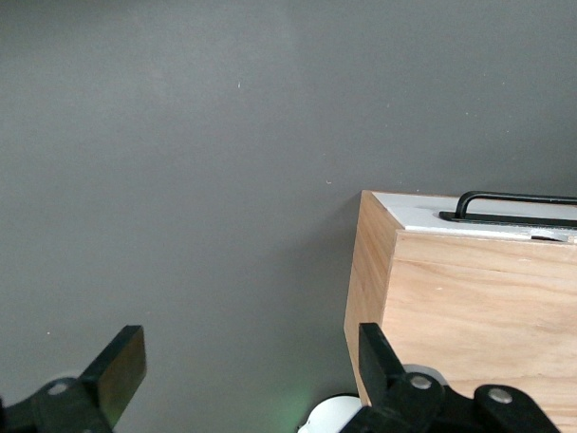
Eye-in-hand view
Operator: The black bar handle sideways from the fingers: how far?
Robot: 0.239m to the right
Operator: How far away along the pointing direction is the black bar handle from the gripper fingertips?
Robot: roughly 0.268m
